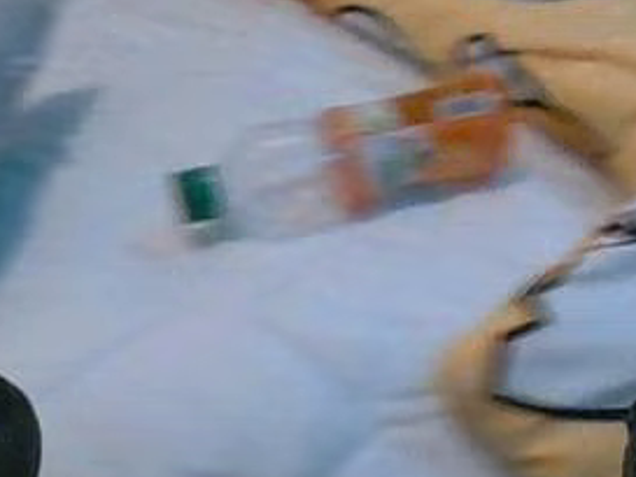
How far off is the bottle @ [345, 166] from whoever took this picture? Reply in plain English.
Roughly 48.5 centimetres from the viewpoint.
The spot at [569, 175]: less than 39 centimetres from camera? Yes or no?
No
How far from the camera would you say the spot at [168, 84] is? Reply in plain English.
It's 66.8 centimetres away.
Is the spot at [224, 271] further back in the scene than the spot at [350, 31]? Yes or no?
No
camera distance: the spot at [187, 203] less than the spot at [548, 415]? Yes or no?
No
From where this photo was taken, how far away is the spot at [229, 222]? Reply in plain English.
Somewhere near 51.4 centimetres.
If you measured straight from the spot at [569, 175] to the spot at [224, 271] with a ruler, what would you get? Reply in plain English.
Close to 18.8 centimetres.
